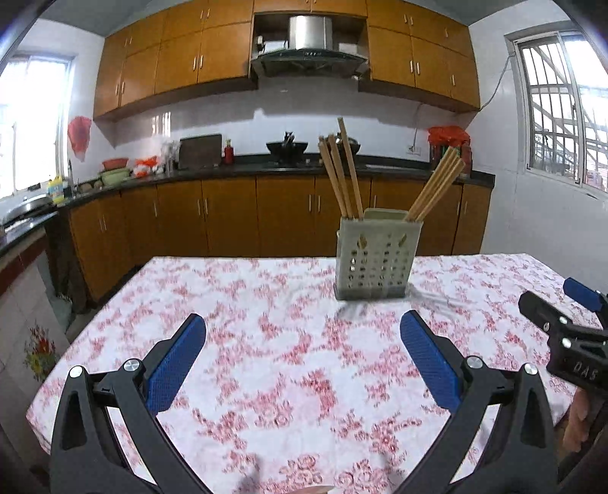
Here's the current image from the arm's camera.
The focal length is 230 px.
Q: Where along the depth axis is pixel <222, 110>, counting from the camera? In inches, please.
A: 68.3 in.
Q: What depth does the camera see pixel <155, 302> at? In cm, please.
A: 35.2 cm.
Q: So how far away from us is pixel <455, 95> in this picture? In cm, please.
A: 137.4 cm.
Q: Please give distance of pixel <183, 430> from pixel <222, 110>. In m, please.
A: 2.189 m.
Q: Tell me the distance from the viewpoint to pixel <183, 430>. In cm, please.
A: 15.7 cm.
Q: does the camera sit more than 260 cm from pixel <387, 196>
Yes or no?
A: No.
